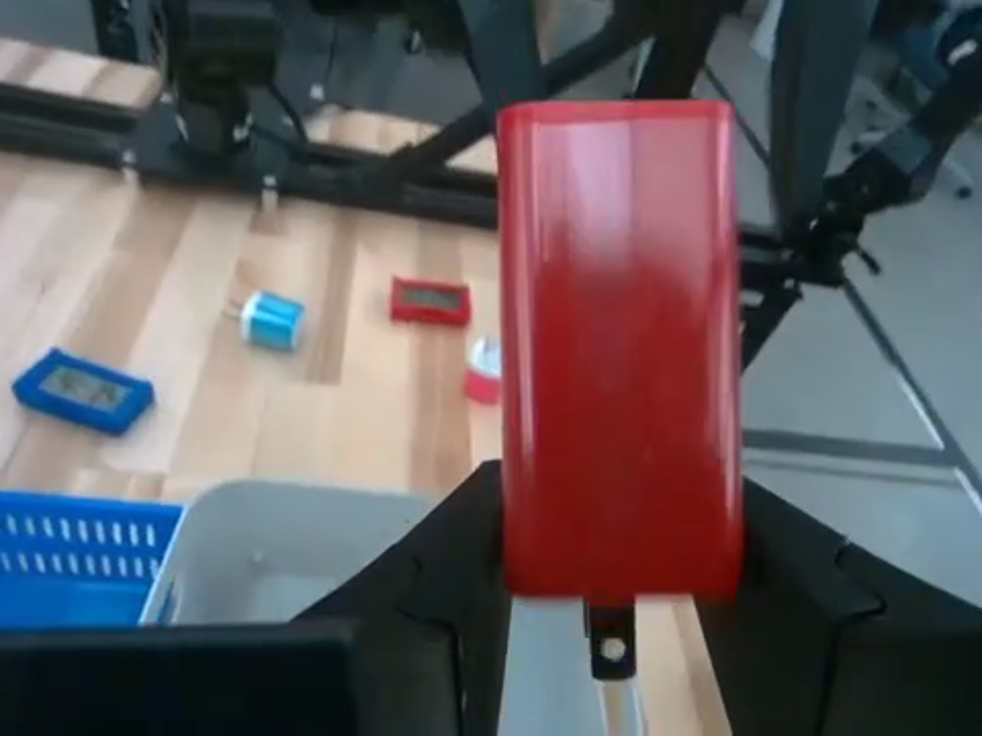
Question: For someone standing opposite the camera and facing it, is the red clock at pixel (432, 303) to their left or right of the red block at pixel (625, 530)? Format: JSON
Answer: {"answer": "right"}

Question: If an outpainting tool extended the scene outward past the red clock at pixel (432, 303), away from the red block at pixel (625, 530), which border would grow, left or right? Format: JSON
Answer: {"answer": "left"}

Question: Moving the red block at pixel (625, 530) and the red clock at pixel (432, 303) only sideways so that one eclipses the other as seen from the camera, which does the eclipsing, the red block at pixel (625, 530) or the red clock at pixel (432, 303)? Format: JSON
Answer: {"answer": "the red block"}

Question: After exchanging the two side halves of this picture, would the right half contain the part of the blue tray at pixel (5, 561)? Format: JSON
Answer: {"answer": "yes"}

